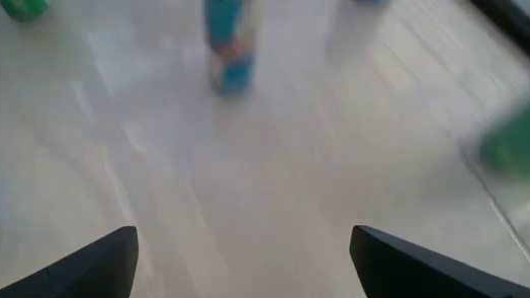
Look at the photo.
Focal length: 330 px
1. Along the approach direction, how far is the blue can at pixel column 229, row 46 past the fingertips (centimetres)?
The approach-axis offset between the TCP and the blue can at pixel column 229, row 46 is 24.3 centimetres.
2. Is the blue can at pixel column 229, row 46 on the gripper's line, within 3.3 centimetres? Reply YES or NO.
NO
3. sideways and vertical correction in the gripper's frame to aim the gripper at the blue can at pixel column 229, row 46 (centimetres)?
The in-plane displacement from the gripper axis to the blue can at pixel column 229, row 46 amounts to 0.1 centimetres right and 6.8 centimetres up.
